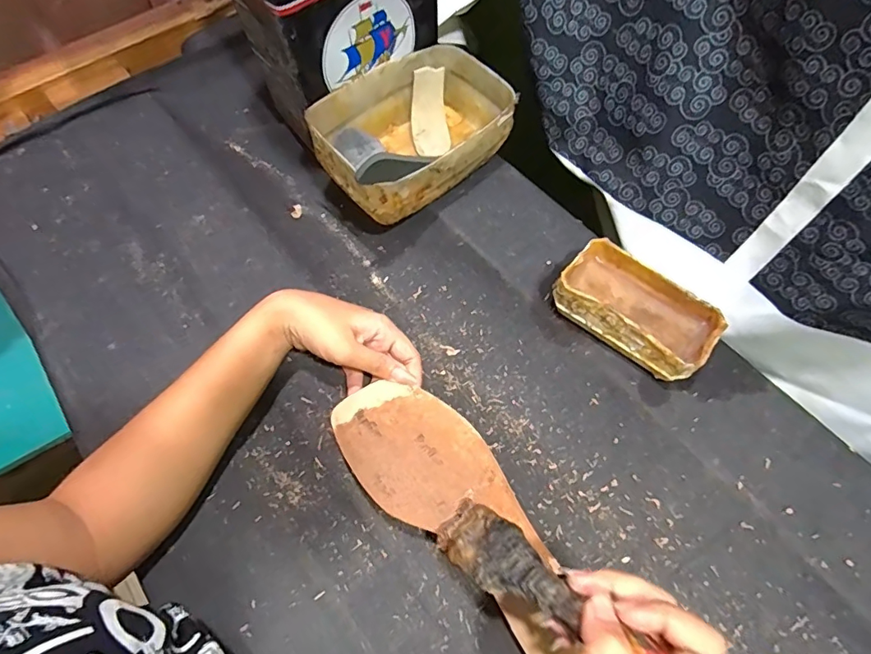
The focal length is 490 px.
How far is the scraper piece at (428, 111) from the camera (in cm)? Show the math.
Endpoints: (425, 66), (433, 157)
True size ≈ 9.6 cm
Size in the image = √((433 - 425)² + (157 - 66)²) = 91 px
Distance = focal length · true size / size in the image = 490 · 9.6 / 91 = 51.7 cm
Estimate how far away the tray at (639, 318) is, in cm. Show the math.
Endpoints: (566, 266), (709, 357)
True size ≈ 14.4 cm
Size in the image = √((709 - 566)² + (357 - 266)²) = 169 px
Distance = focal length · true size / size in the image = 490 · 14.4 / 169 = 41.8 cm
